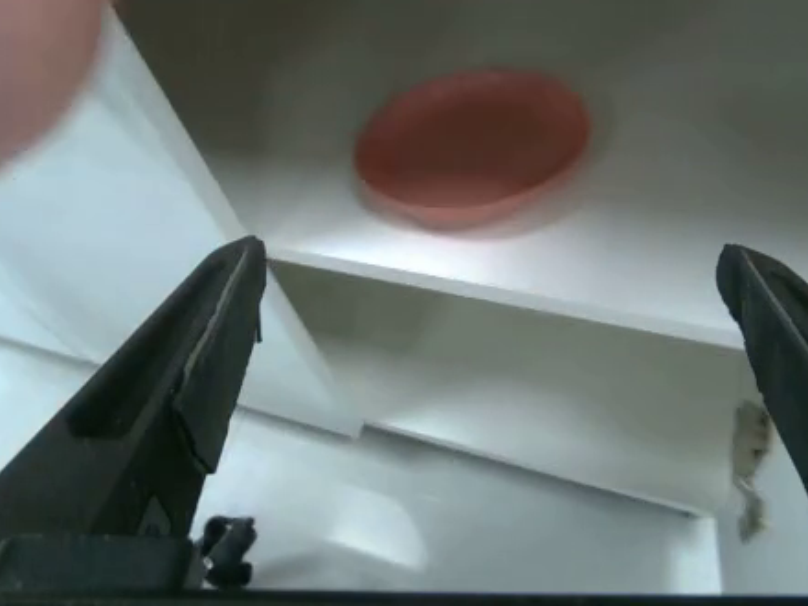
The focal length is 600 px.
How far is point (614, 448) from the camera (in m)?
0.566
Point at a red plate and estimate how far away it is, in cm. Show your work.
Position in the image: (472, 144)
Endpoints: (364, 184), (587, 110)
Size in the image = sqrt((587 - 364)^2 + (184 - 110)^2) = 235 px
Actual size ≈ 16.7 cm
Distance from the camera = focal length * actual size / size in the image = 600 * 16.7 / 235 = 42.6 cm
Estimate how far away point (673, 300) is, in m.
0.354
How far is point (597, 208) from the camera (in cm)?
40.8
